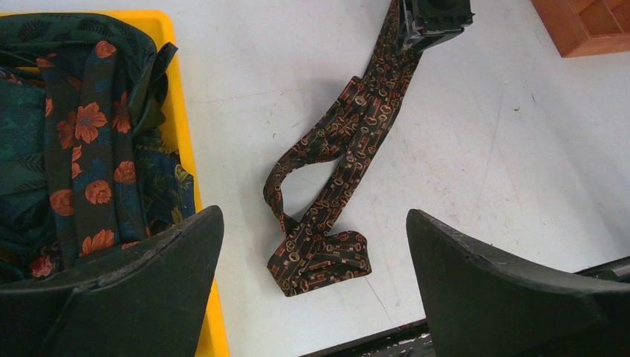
Checking: how far is the fabric at (318, 259) from my camera right now? Answer: 33.5 cm
From fingertips to the yellow tray at (149, 20), what's the distance? Answer: 32.0 cm
what's the side-to-side gap from the fingers to the fabric at (318, 259) Answer: right: 0.4 cm
